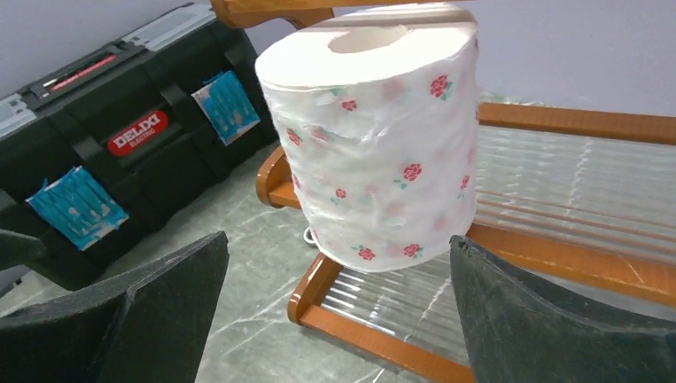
The surface at (522, 89) and the surface at (501, 186) are 19.1 centimetres apart.
The distance from the camera to the surface at (501, 186) is 45.5 centimetres.
Comparing how far the surface at (379, 17) and the surface at (8, 380) are from the camera, the nearer is the surface at (8, 380).
Depth comparison of the surface at (429, 209) and the surface at (183, 161): the farther is the surface at (183, 161).
The distance from the camera to the surface at (427, 194) comes out to 19.0 centimetres.
The 3D distance between the surface at (379, 17) and the surface at (183, 161) comes to 40.4 centimetres.
